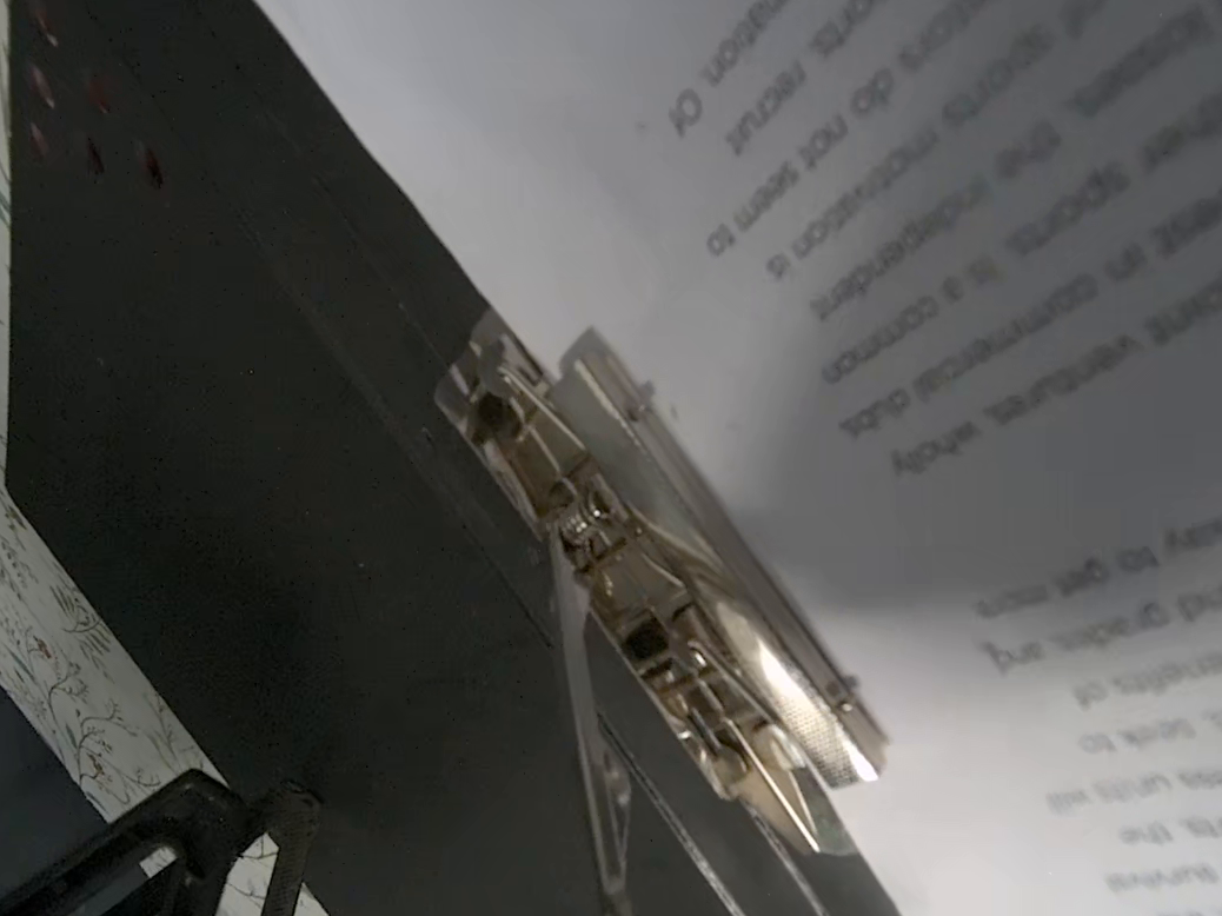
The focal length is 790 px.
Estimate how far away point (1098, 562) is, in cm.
8.4
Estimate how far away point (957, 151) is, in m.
0.074
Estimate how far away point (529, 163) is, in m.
0.100
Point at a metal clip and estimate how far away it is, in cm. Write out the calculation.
Pixel: (578, 449)
Opposite edges: (484, 319), (829, 801)
Apparent span = √((829 − 484)² + (801 − 319)²) = 593 px
True span ≈ 8.7 cm
Depth = focal length × true span ÷ apparent span = 790 × 8.7 ÷ 593 = 11.6 cm
